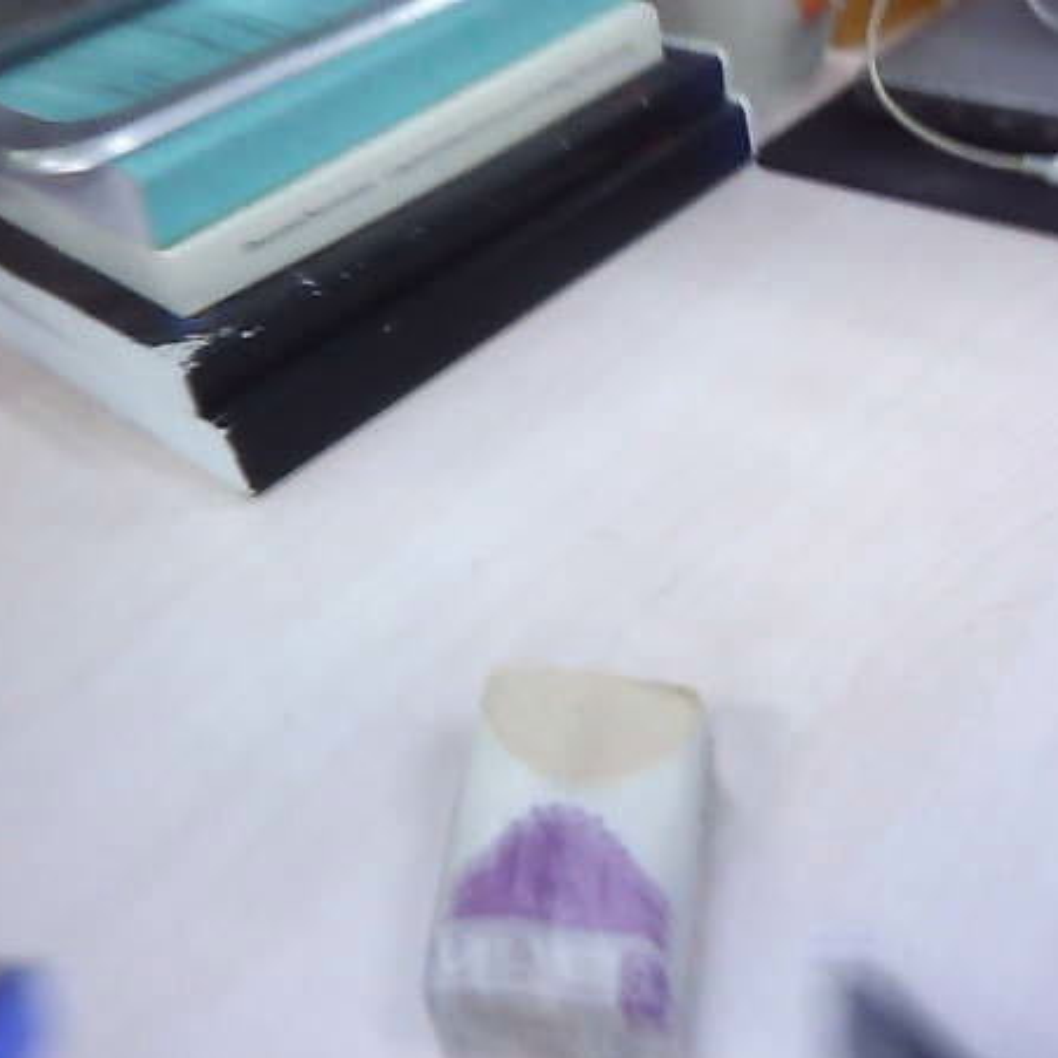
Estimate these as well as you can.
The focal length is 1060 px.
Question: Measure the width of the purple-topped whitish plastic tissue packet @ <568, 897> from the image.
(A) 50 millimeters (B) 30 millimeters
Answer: (A)

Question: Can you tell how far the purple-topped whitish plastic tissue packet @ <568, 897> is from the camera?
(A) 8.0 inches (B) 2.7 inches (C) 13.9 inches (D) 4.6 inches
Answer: (A)

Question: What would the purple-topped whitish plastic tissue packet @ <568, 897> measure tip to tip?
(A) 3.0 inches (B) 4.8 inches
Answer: (A)

